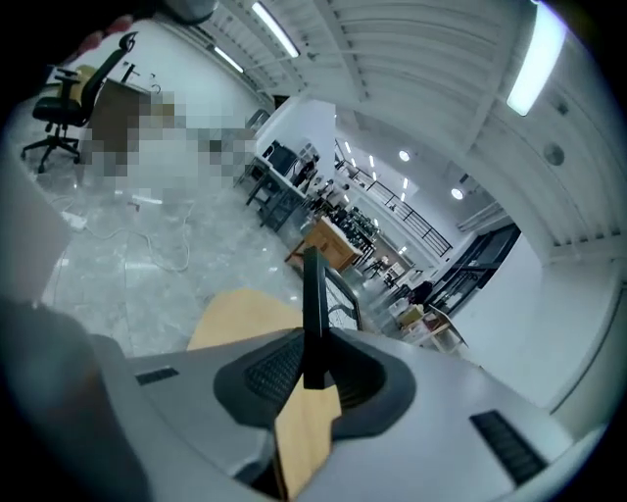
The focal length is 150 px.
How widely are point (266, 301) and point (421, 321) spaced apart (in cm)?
285.7

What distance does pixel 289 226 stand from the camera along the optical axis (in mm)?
2411

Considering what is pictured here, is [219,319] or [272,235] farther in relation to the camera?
[272,235]

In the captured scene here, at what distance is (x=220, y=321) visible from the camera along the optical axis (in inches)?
14.40

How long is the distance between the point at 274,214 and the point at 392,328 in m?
2.781

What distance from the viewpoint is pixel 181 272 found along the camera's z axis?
77.0cm

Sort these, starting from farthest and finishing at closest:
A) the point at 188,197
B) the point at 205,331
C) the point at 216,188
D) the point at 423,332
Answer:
the point at 216,188 > the point at 423,332 > the point at 188,197 > the point at 205,331

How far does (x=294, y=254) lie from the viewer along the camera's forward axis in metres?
1.947

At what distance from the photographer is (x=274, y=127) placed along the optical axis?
8.834ft

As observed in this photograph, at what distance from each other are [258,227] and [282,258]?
0.624 m

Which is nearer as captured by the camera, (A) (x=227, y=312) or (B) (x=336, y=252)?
(A) (x=227, y=312)

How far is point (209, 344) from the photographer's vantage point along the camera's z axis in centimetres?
29.2

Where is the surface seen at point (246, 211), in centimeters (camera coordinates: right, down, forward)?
(-113.6, -69.0, 222.6)

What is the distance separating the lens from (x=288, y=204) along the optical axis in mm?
2349

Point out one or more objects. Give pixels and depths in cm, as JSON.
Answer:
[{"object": "table", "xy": [245, 315], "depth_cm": 44.4}]

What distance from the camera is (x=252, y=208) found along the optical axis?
2491 millimetres

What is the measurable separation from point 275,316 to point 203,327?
0.887ft

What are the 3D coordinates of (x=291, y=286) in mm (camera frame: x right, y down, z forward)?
(-277, 374, 1624)
